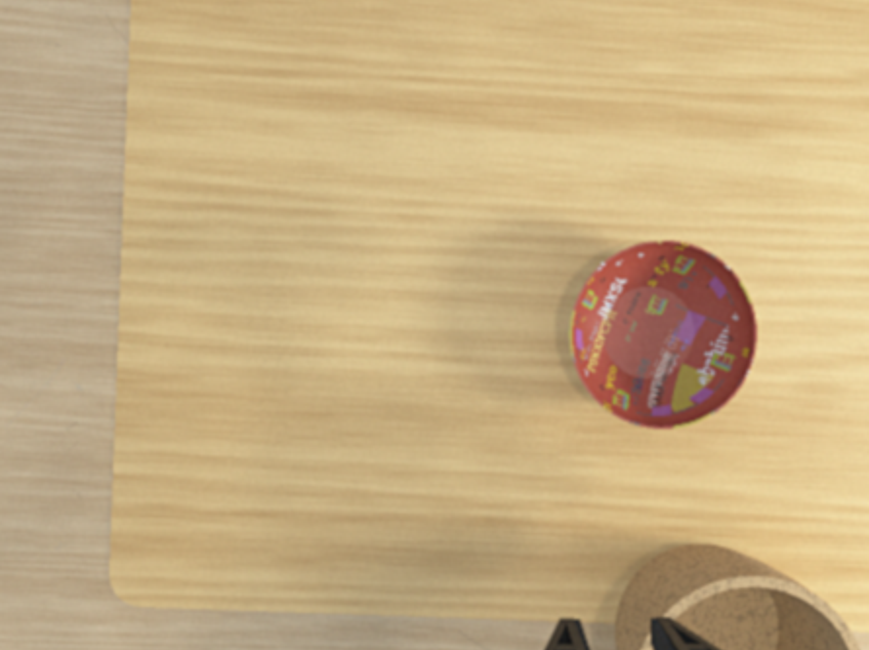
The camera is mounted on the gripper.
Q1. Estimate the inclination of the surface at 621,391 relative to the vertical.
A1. 46 deg

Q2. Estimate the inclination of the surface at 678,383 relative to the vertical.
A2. 50 deg

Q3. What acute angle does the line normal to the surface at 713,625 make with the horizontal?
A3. 90 deg

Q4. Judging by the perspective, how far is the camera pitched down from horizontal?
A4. 87 deg

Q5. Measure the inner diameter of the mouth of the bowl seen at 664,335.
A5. 8 cm

